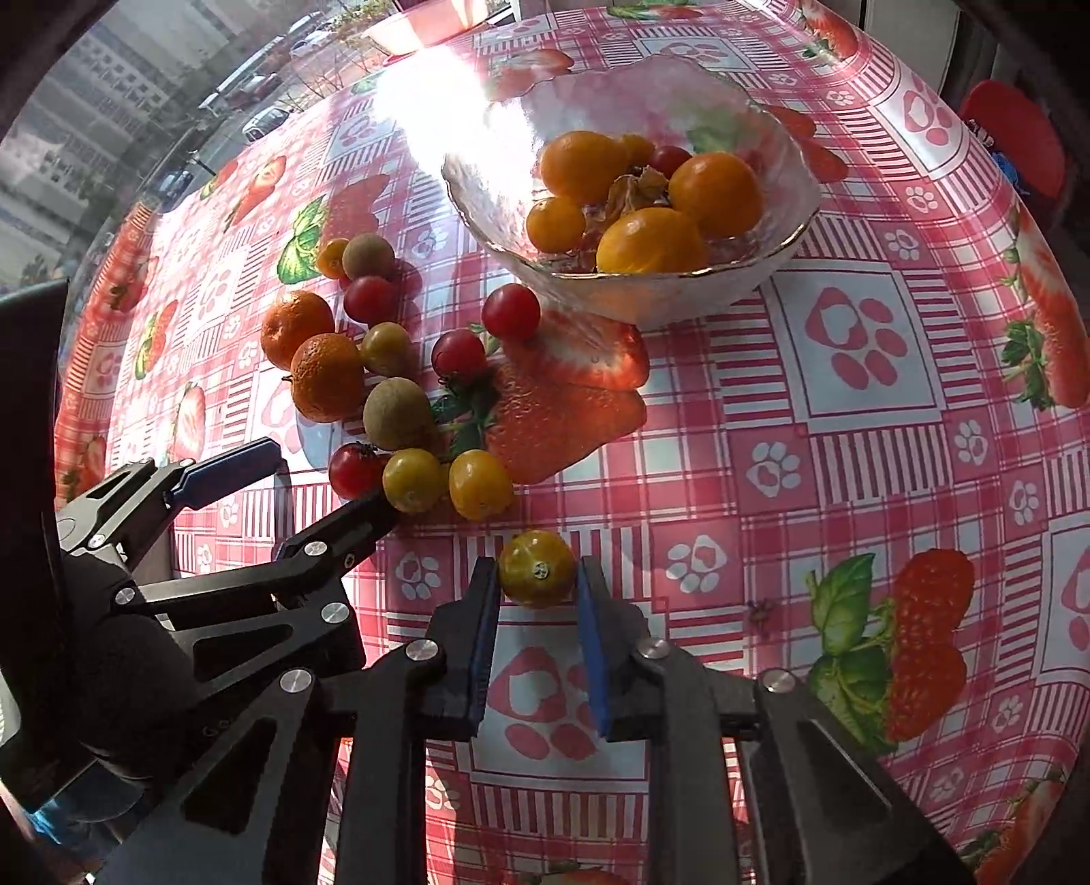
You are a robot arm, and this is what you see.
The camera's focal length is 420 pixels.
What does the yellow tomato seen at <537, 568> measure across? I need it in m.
0.022 meters
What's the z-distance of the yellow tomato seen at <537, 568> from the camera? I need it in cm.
11.1 centimeters
